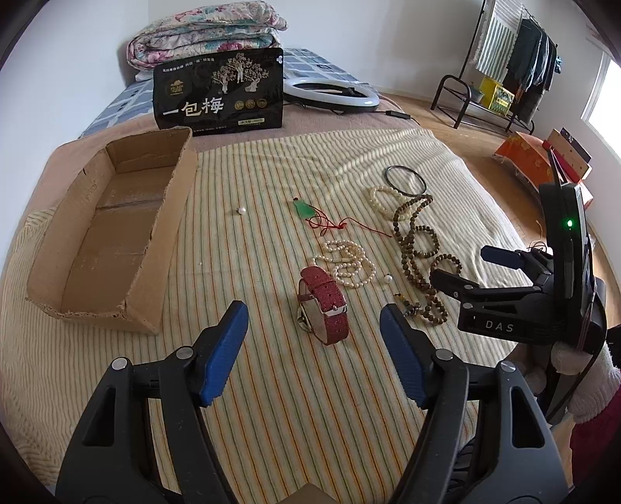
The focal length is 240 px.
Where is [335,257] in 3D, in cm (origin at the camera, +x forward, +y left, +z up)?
(24.7, -2.5, -1.4)

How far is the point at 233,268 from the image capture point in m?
0.224

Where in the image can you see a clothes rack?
[509, 65]

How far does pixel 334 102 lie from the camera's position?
437 mm

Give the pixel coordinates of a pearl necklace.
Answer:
(349, 264)

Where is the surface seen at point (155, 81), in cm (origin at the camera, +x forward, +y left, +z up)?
(27.6, 27.1, 28.4)

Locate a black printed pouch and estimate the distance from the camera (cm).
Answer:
(219, 95), 33.2 cm

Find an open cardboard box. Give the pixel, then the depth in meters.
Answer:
(170, 216), 0.207 meters

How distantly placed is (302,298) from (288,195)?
14.3 centimetres

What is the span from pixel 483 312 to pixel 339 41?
182.2 cm

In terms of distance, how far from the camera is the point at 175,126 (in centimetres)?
33.7

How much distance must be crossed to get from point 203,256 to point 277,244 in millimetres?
79

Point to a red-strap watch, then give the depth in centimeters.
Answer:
[324,306], 16.2 centimeters

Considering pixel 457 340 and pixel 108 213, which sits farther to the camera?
pixel 108 213

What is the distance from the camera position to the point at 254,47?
0.803 m

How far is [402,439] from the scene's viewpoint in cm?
14.4

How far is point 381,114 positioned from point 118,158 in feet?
1.810

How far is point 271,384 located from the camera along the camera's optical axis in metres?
0.168

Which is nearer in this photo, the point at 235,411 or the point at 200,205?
the point at 235,411

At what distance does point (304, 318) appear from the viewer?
7.99 inches

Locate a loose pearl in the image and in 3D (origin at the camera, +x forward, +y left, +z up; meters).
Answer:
(242,211), at (0.264, 0.079, 0.038)

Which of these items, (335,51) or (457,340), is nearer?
(457,340)

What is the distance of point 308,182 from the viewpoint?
308mm
